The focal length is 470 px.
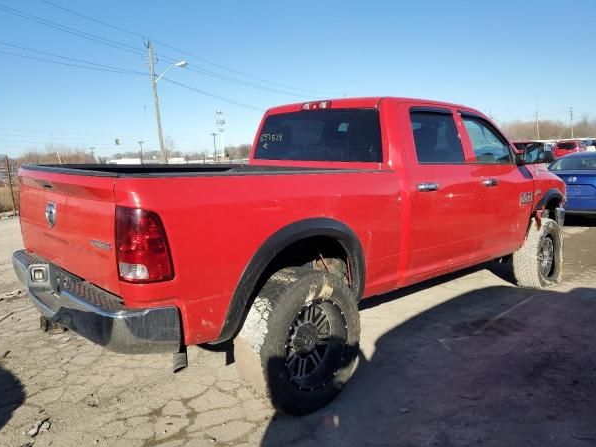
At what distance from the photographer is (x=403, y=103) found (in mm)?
3856

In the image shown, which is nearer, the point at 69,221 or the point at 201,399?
the point at 69,221

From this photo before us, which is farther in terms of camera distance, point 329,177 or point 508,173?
point 508,173

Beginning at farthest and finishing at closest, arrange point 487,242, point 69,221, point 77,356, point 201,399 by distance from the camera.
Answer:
point 487,242, point 77,356, point 201,399, point 69,221

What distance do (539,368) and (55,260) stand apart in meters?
3.39

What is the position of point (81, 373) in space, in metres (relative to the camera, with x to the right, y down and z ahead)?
(-1.61, 1.11, 3.47)

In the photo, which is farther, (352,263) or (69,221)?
(352,263)

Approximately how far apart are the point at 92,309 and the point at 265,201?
41.4 inches

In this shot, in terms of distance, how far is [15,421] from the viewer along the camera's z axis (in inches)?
111

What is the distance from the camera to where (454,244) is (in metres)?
4.12

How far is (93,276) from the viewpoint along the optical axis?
98.4 inches

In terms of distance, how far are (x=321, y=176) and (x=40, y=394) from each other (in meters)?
2.39

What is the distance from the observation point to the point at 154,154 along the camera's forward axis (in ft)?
221

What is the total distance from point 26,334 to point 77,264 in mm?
2104

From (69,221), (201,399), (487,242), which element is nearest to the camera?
(69,221)

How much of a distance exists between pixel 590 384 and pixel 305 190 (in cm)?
231

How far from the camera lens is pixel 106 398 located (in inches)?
123

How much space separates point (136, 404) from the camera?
305 centimetres

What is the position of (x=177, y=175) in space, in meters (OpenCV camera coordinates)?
(-0.60, -0.24, 2.34)

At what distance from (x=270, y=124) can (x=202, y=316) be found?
9.25ft

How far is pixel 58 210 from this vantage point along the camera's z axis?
272cm

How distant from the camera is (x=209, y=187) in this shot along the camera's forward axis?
240 cm

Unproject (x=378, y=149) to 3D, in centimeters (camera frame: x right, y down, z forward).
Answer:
(63, -58, 371)
